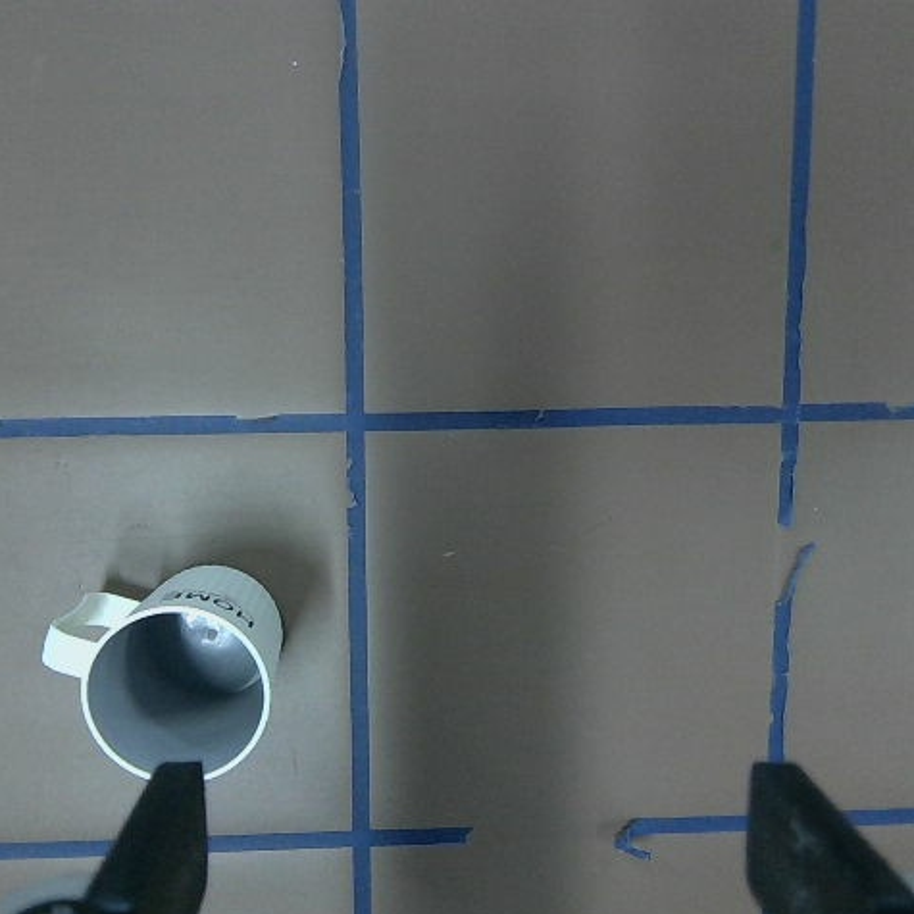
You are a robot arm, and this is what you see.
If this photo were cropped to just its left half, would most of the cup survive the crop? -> Yes.
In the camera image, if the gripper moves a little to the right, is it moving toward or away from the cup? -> Away from.
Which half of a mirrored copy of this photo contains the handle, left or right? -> Right.
